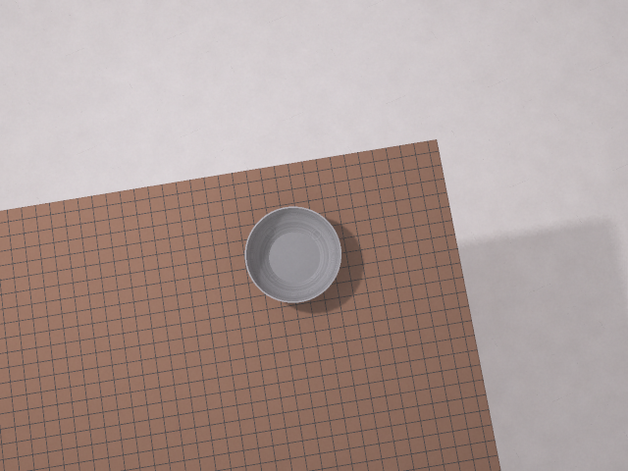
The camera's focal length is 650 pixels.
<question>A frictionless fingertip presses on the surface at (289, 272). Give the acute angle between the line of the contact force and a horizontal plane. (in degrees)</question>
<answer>90°</answer>
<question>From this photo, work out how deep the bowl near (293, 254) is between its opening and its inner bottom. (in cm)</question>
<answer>4.9 centimeters</answer>
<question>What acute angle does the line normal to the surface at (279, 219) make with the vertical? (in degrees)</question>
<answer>58°</answer>
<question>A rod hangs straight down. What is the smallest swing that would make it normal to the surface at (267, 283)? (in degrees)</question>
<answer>56°</answer>
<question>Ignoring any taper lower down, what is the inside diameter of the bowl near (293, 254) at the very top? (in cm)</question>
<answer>14.4 centimeters</answer>
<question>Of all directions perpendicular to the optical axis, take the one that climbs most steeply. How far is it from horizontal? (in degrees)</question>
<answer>7°</answer>
